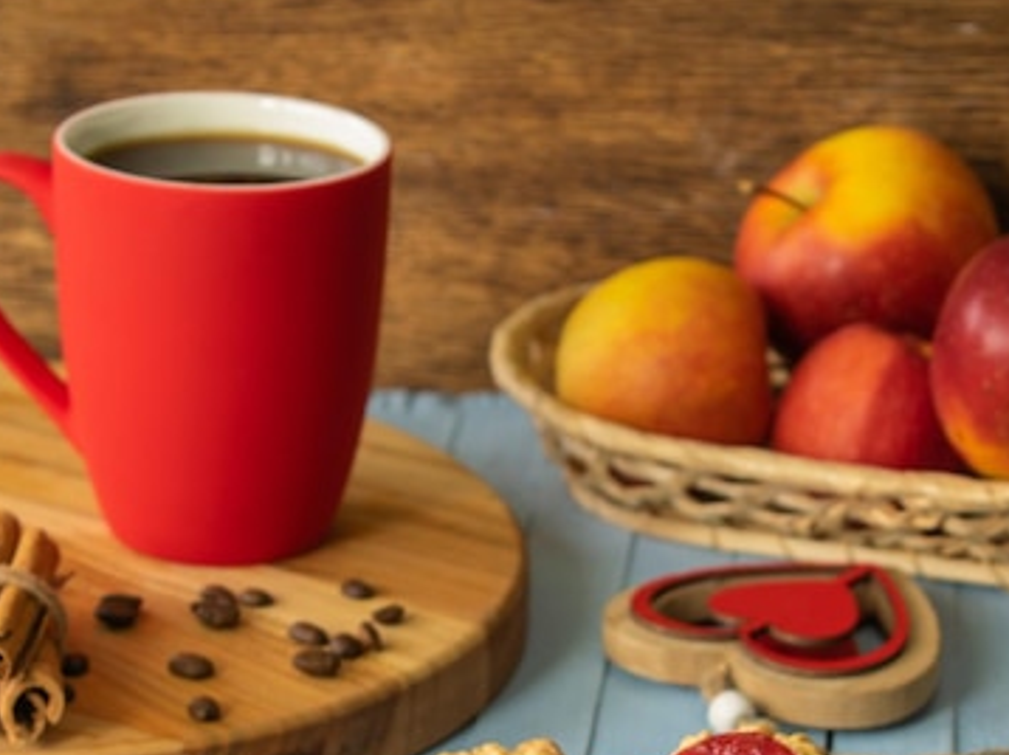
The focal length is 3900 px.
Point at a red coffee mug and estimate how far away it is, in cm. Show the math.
Location: (201, 308)
Edges: (167, 94), (240, 562)
Size in pixels = sqrt((240 - 167)**2 + (562 - 94)**2) = 474 px
True size ~ 11.1 cm
Depth = focal length * true size / size in pixels = 3900 * 11.1 / 474 = 91.3 cm
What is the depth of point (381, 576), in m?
0.943
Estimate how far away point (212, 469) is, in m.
0.922
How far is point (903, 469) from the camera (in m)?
0.983
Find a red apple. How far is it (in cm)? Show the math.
Location: (863, 232)
Edges: (748, 280), (979, 181)
Size in pixels = sqrt((979 - 748)**2 + (280 - 181)**2) = 251 px
True size ~ 6.5 cm
Depth = focal length * true size / size in pixels = 3900 * 6.5 / 251 = 101.0 cm
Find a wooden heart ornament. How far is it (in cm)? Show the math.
Location: (784, 640)
Edges: (604, 621), (939, 654)
Size in pixels = sqrt((939 - 604)**2 + (654 - 621)**2) = 337 px
True size ~ 8.0 cm
Depth = focal length * true size / size in pixels = 3900 * 8.0 / 337 = 92.6 cm
